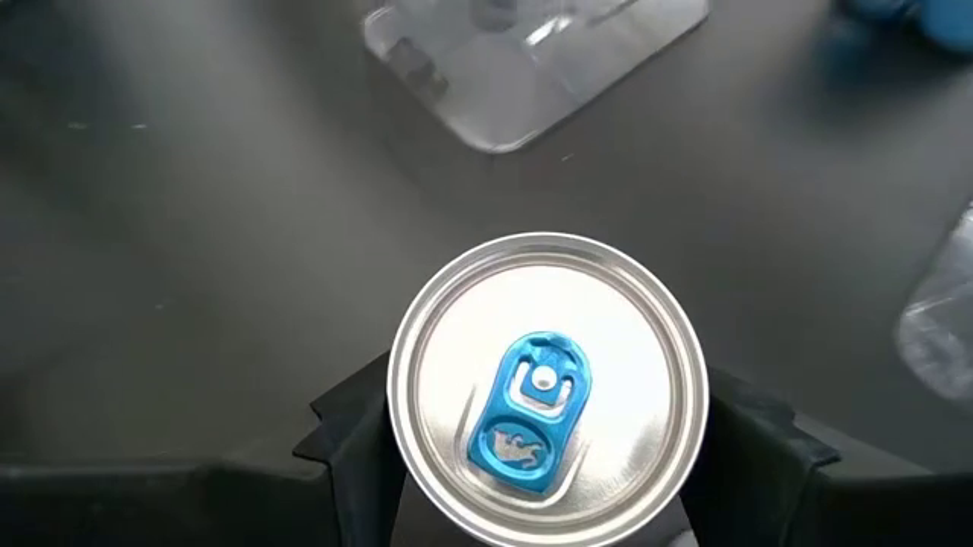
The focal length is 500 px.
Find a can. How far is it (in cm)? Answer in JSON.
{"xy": [549, 388], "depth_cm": 7.7}
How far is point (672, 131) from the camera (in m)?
0.32
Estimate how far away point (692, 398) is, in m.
0.08
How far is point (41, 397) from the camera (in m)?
0.23
